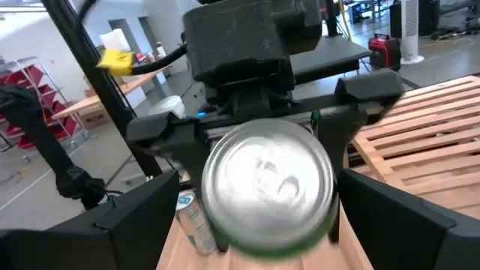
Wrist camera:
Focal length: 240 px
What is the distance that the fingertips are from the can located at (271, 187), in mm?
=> Close to 12 mm.
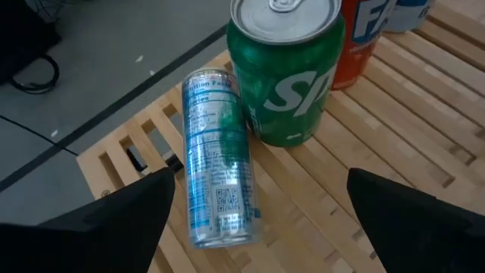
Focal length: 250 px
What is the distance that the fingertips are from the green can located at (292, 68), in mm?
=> Close to 55 mm.
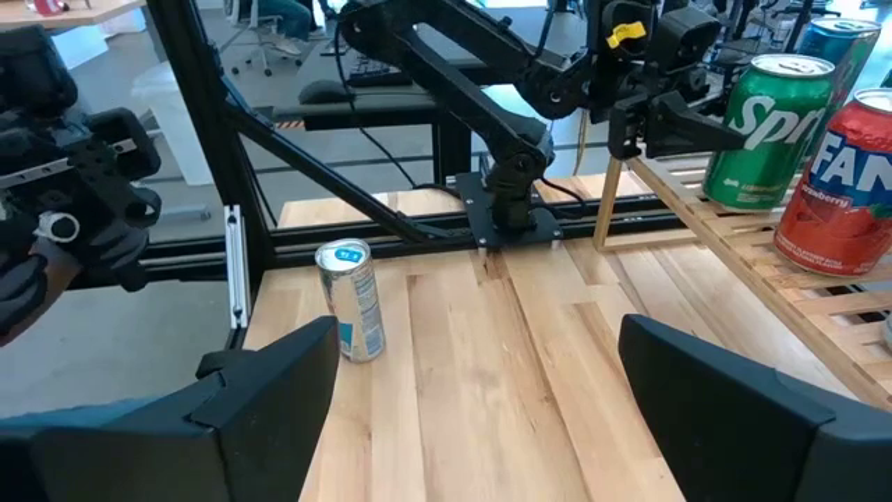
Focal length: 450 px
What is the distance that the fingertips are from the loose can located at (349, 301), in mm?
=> Close to 345 mm.
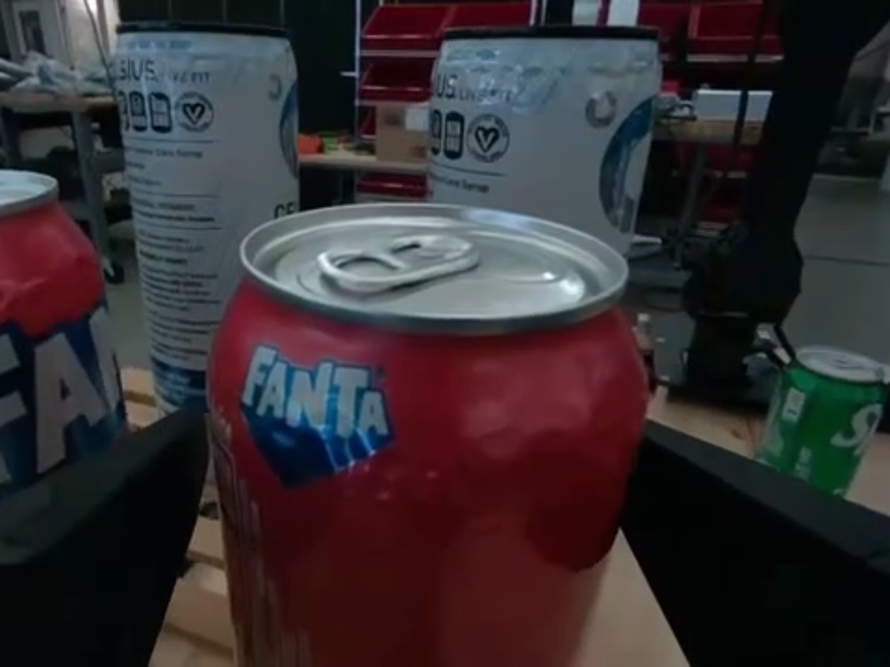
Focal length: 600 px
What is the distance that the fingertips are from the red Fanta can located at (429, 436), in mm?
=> Close to 42 mm.
